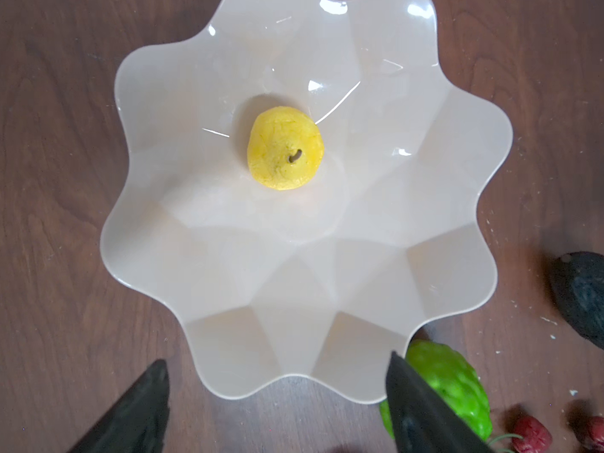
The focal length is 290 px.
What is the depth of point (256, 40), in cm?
19.7
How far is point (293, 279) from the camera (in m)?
0.225
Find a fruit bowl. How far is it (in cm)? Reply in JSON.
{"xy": [387, 53], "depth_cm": 20.9}
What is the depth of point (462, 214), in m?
0.199
